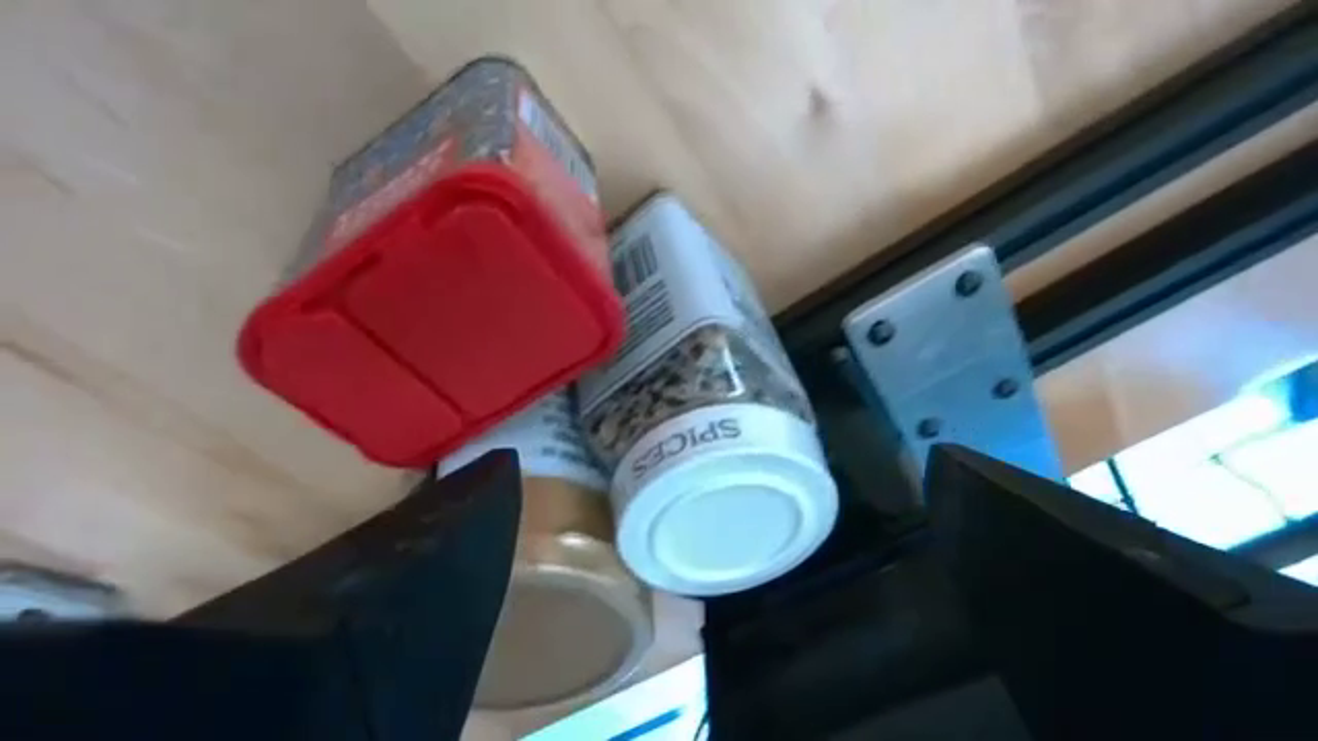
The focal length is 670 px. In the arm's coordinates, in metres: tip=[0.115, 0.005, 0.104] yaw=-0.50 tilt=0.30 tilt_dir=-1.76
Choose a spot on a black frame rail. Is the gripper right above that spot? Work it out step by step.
Black frame rail: at (1071, 227)
Going straight down, the gripper lands at: (681, 311)
Error right in the picture ≈ 0.130 m
Error up in the picture ≈ -0.009 m, ignoring height (the point only appears above the landing spot because of the viewpoint)
Picture right, in the arm's axes = (cos(yaw), sin(yaw)) = (cos(-0.50), sin(-0.50)) = (0.878, -0.479)
Picture up, in the arm's axes = (-sin(yaw), cos(yaw)) = (0.479, 0.878)
Move = error right × picture right + error up × picture up = 0.130 × (0.878, -0.479) + (-0.009) × (0.479, 0.878) = (0.110, -0.070) m
Target = tip + move = (0.115, 0.005) + (0.110, -0.070) = (0.225, -0.065) m
Distance to move = √(0.110² + (-0.070)²) = 0.130 m
Lined up (within 0.02 m)? 0.130 ≥ 0.02, so no
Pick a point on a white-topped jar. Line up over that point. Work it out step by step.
White-topped jar: at (719, 495)
Going straight down, the gripper lands at: (681, 311)
Error right in the picture ≈ 0.002 m
Error up in the picture ≈ -0.015 m
Picture right, in the arm's axes = (cos(yaw), sin(yaw)) = (cos(-0.50), sin(-0.50)) = (0.878, -0.479)
Picture up, in the arm's axes = (-sin(yaw), cos(yaw)) = (0.479, 0.878)
Move = error right × picture right + error up × picture up = 0.002 × (0.878, -0.479) + (-0.015) × (0.479, 0.878) = (-0.005, -0.014) m
Target = tip + move = (0.115, 0.005) + (-0.005, -0.014) = (0.110, -0.009) m
Distance to move = √((-0.005)² + (-0.014)²) = 0.015 m
Lined up already (within 0.02 m)? 0.015 < 0.02, so yes
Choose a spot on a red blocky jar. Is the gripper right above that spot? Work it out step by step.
Red blocky jar: at (431, 309)
Going straight down, the gripper lands at: (681, 311)
Error right in the picture ≈ -0.049 m
Error up in the picture ≈ 0.017 m
Picture right, in the arm's axes = (cos(yaw), sin(yaw)) = (cos(-0.50), sin(-0.50)) = (0.878, -0.479)
Picture up, in the arm's axes = (-sin(yaw), cos(yaw)) = (0.479, 0.878)
Move = error right × picture right + error up × picture up = -0.049 × (0.878, -0.479) + 0.017 × (0.479, 0.878) = (-0.035, 0.038) m
Target = tip + move = (0.115, 0.005) + (-0.035, 0.038) = (0.080, 0.043) m
Distance to move = √((-0.035)² + 0.038²) = 0.052 m
Lined up (within 0.02 m)? 0.052 ≥ 0.02, so no
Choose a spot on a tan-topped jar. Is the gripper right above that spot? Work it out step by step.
Tan-topped jar: at (548, 587)
Going straight down, the gripper lands at: (681, 311)
Error right in the picture ≈ -0.032 m
Error up in the picture ≈ -0.035 m
Picture right, in the arm's axes = (cos(yaw), sin(yaw)) = (cos(-0.50), sin(-0.50)) = (0.878, -0.479)
Picture up, in the arm's axes = (-sin(yaw), cos(yaw)) = (0.479, 0.878)
Move = error right × picture right + error up × picture up = -0.032 × (0.878, -0.479) + (-0.035) × (0.479, 0.878) = (-0.045, -0.015) m
Target = tip + move = (0.115, 0.005) + (-0.045, -0.015) = (0.070, -0.010) m
Distance to move = √((-0.045)² + (-0.015)²) = 0.047 m
Lined up (within 0.02 m)? 0.047 ≥ 0.02, so no
